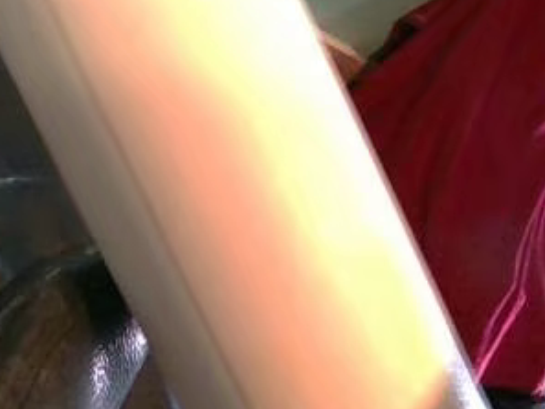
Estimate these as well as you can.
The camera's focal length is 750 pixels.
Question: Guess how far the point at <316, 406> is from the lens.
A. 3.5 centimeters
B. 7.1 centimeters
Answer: B. 7.1 centimeters

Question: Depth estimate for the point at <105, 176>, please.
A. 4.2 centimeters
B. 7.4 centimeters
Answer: B. 7.4 centimeters

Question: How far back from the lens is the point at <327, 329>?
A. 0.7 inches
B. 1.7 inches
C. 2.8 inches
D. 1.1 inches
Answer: C. 2.8 inches

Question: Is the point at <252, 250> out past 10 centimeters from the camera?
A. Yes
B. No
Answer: B. No

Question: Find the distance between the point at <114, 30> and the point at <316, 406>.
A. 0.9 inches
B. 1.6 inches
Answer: B. 1.6 inches

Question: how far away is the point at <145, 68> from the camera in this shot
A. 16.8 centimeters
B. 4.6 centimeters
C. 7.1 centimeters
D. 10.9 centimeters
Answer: C. 7.1 centimeters

